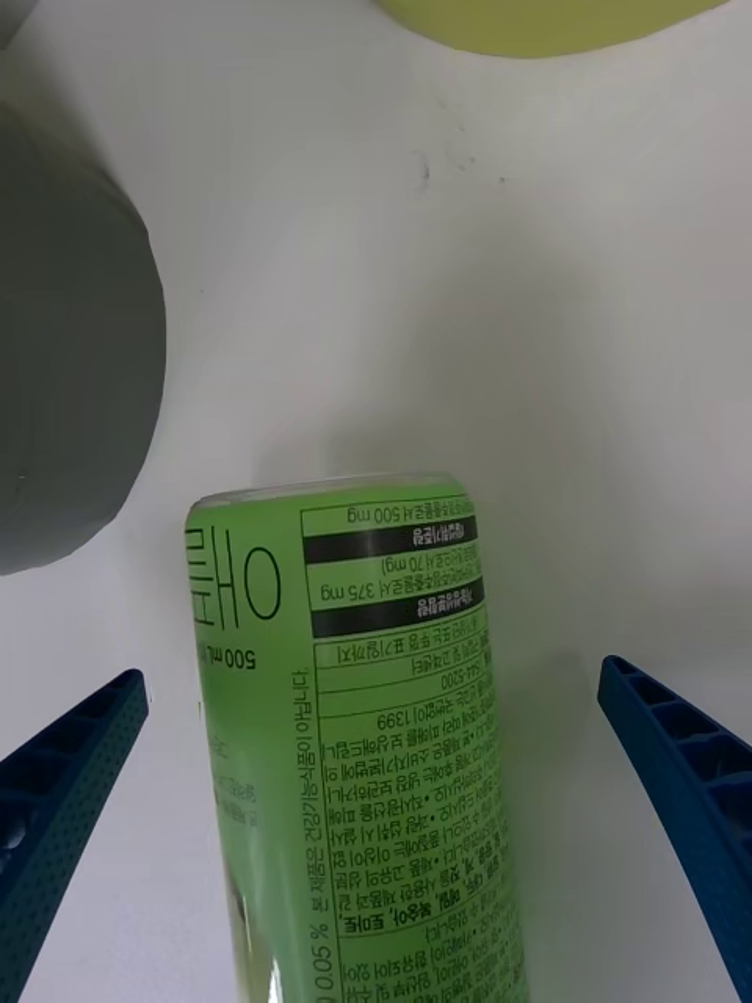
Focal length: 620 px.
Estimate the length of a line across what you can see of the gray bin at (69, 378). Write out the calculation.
Physical size: about 13.8 cm
Edges: (83, 148), (83, 544)
Apparent size = 544 - 148 = 396 px
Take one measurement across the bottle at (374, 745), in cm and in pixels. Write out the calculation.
Physical size: about 5.8 cm
Edges: (210, 763), (497, 732)
Apparent size = sqrt((497 - 210)^2 + (763 - 732)^2) = 289 px
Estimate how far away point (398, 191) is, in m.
0.164
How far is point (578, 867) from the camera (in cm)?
15.0
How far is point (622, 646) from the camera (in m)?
0.145
